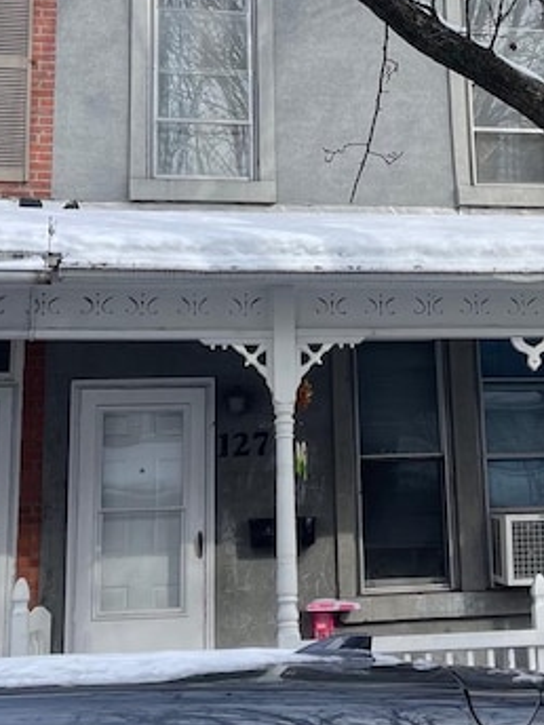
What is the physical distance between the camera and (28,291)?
7784mm

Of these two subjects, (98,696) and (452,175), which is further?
(452,175)

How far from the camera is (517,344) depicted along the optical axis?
26.1 ft

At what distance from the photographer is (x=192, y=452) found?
9222 millimetres

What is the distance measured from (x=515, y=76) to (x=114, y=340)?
3.69m

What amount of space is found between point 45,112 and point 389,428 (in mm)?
3289

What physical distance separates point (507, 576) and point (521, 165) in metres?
3.04

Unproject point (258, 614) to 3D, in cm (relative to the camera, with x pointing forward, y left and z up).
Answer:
(903, 7, -164)

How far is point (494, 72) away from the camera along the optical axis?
5.40 meters

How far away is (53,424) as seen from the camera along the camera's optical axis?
29.6ft

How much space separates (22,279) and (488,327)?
2.80 m

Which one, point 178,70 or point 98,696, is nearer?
point 98,696

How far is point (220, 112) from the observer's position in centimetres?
962

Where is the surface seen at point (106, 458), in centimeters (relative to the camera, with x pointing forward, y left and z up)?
(919, 110, -63)

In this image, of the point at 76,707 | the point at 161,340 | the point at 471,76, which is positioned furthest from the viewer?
the point at 161,340

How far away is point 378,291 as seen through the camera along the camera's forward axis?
8.09 meters

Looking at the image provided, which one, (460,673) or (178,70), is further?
(178,70)

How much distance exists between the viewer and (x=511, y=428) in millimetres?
9560

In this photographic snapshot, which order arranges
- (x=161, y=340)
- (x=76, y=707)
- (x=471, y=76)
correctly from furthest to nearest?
(x=161, y=340), (x=471, y=76), (x=76, y=707)

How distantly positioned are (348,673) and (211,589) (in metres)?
6.33

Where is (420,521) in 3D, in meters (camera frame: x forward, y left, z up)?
(9.40, -1.05, -1.11)

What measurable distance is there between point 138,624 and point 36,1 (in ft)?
14.4

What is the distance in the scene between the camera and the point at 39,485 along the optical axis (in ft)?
29.3
